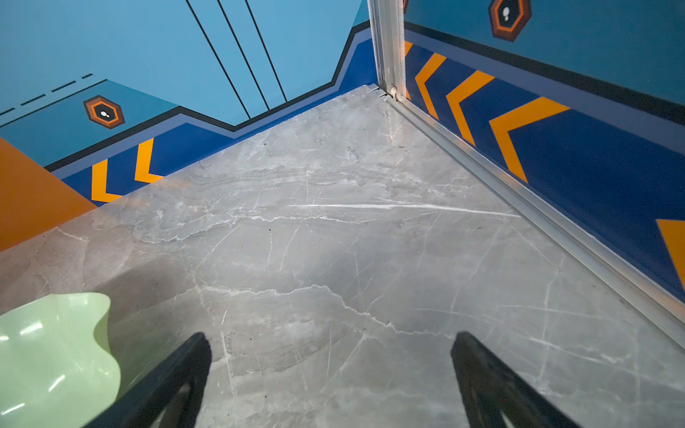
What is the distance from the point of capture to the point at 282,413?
0.546 feet

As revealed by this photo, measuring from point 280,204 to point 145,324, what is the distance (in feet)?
0.581

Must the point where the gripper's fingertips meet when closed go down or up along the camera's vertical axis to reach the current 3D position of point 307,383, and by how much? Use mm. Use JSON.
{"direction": "down", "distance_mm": 69}

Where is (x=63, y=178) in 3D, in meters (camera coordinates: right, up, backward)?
(-0.453, 0.045, -0.402)

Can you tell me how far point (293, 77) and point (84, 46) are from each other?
27.8 cm

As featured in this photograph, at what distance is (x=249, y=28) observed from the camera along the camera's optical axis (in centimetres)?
36.0

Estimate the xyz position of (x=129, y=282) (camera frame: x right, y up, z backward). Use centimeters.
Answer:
(-24.3, -8.3, -28.5)

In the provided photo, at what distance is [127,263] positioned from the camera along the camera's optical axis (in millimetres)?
306

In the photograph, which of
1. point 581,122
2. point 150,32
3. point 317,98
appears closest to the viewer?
point 581,122

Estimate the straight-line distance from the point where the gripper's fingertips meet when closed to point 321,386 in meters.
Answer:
0.102

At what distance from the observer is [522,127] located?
256 millimetres

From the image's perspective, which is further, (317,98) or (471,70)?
(317,98)

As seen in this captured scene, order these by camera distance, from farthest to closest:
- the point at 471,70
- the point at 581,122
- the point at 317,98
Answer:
the point at 317,98, the point at 471,70, the point at 581,122

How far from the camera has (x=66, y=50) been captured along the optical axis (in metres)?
0.314

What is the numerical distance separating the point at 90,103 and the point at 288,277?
1.304ft

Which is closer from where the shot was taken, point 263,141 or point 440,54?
point 440,54

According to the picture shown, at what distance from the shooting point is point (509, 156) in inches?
11.30

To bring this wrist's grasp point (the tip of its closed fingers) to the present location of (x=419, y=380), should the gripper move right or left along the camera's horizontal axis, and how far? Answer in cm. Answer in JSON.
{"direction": "right", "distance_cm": 5.7}

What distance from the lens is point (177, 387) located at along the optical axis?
0.074m

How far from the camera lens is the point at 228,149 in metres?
0.421

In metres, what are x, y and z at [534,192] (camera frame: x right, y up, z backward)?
(0.229, 0.016, -0.273)

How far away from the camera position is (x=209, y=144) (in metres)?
0.444

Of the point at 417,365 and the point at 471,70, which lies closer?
the point at 417,365

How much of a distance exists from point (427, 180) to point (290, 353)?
0.204m

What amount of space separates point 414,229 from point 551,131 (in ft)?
0.520

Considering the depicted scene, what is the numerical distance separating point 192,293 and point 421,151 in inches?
11.60

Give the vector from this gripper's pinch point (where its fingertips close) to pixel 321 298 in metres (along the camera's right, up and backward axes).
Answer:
(-0.010, -0.024, -0.115)
